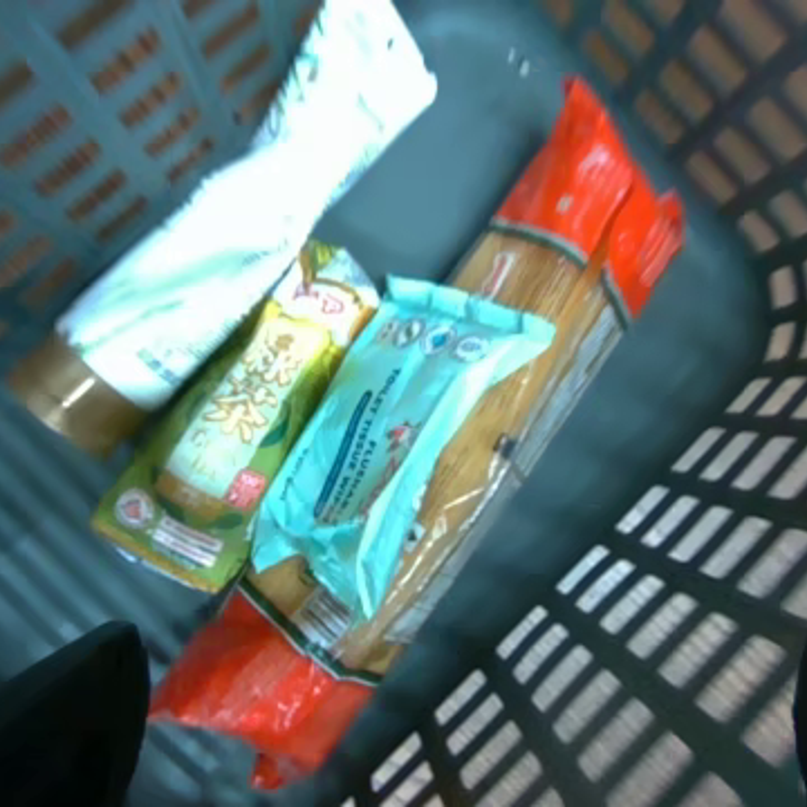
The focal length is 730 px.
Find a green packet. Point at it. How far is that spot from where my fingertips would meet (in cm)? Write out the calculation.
Where the fingertips would meet: at (451, 662), depth ≈ 9.5 cm
Green packet: at (184, 494), depth ≈ 26.1 cm
Forward = object depth - fingertip depth = 26.1 - 9.5 = 16.6 cm
Right of the fingertips ≈ -9.8 cm
Down from the fingertips ≈ -0.2 cm
Straight-line distance = √(forward² + right² + down²) = √(16.6² + (-9.8)² + (-0.2)²) = 19.3 cm
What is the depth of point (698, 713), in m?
0.199
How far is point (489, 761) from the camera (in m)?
0.255
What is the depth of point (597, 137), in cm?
28.6
